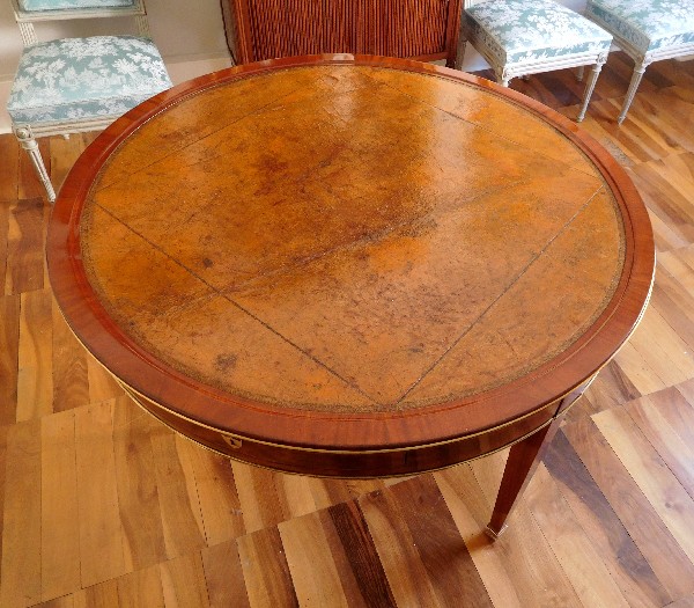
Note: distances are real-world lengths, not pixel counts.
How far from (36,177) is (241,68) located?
42.0 inches

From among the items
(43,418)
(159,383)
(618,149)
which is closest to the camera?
(159,383)

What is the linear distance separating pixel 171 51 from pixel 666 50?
175 centimetres

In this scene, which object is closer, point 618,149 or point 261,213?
point 261,213

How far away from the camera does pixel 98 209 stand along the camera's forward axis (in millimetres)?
1029

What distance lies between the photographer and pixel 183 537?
4.08 feet

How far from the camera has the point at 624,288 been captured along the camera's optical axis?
894 mm

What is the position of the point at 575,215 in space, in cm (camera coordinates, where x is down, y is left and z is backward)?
(-15, -38, -102)

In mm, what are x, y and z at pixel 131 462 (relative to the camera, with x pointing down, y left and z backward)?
(350, 476, -1356)

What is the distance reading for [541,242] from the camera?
0.98 meters

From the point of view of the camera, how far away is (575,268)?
933mm

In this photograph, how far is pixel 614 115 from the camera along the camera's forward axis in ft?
7.80

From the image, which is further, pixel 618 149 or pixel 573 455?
pixel 618 149

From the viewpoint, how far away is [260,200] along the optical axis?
1051 mm

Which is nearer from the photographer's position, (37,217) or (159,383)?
(159,383)

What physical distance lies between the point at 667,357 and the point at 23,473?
1553mm

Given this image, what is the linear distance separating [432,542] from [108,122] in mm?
1396

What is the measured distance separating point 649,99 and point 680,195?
2.16 feet

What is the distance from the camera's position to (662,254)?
182 cm

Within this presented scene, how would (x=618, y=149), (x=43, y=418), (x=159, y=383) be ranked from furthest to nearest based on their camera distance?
(x=618, y=149) > (x=43, y=418) > (x=159, y=383)

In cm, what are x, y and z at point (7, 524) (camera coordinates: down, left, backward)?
(45, 69, -126)

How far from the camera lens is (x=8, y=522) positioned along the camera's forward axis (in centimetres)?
126

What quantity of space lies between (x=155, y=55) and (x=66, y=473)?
1.20 metres
